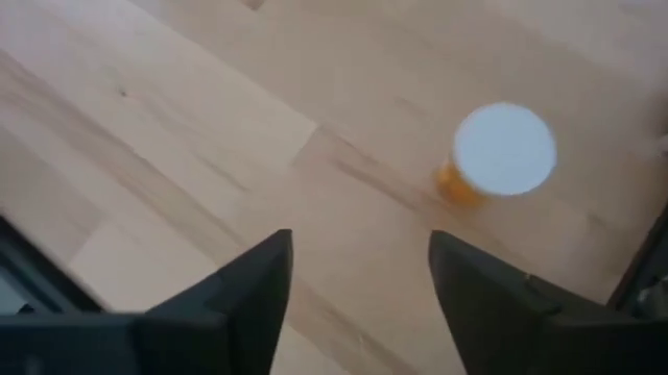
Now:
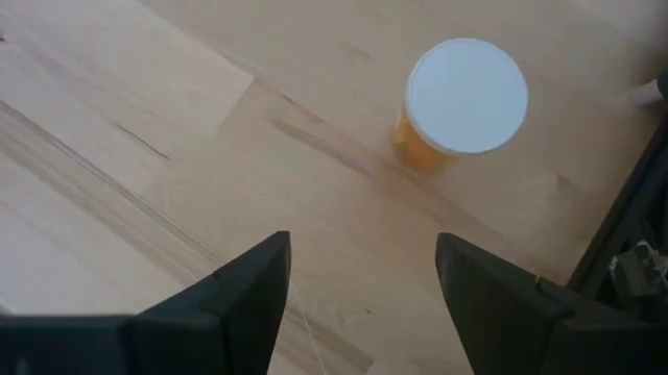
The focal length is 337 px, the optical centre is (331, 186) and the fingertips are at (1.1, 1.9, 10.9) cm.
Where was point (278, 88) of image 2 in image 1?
[339, 133]
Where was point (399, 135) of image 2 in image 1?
[444, 176]
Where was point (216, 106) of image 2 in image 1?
[286, 148]
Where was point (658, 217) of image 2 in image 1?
out of view
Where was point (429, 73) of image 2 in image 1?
[473, 131]
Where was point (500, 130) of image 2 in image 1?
[530, 176]
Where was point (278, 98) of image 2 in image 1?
[339, 142]
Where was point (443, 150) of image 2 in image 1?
[480, 190]
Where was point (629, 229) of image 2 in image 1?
[657, 267]
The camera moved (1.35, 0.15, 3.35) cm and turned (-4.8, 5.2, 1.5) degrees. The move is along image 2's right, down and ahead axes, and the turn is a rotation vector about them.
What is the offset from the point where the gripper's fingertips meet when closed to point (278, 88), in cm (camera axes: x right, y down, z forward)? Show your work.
In image 1: (339, 133)
Lens distortion: small
Corrected for the turn = (339, 133) rotated by (4.8, -5.2, -1.5) degrees = (306, 104)
Parallax in x = 306 - 278 = 28 px
Pixels from centre = 306 - 331 = -25 px
Depth = (focal length * move right - pixels from centre * move ahead) / parallax = (337 * 1.35 - (-25) * 3.35) / 28 = (454.95 - (-83.75)) / 28 = 538.7 / 28 = 19.2 cm
Right of the camera = (x - centre x) * depth / focal length = (278 - 331) * 19.2 / 337 = -3.0 cm
Down from the camera = (y - centre y) * depth / focal length = (88 - 186) * 19.2 / 337 = -5.6 cm
From the fingertips = (right, down, depth) - fingertips = (-3.0, -5.6, 19.2) - (1.1, 1.9, 10.9) = (-4.1, -7.5, 8.3) cm
Between the fingers? no
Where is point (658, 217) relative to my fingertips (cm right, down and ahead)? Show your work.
In image 1: out of view, so can't triangulate
Estimated depth ≈ 15.6 cm
Right of the camera ≈ 15.3 cm
Down from the camera ≈ 1.5 cm
From the fingertips = (right, down, depth) - fingertips = (15.3, 1.5, 15.6) - (1.1, 1.9, 10.9) = (14.2, -0.4, 4.7) cm
Between the fingers? no
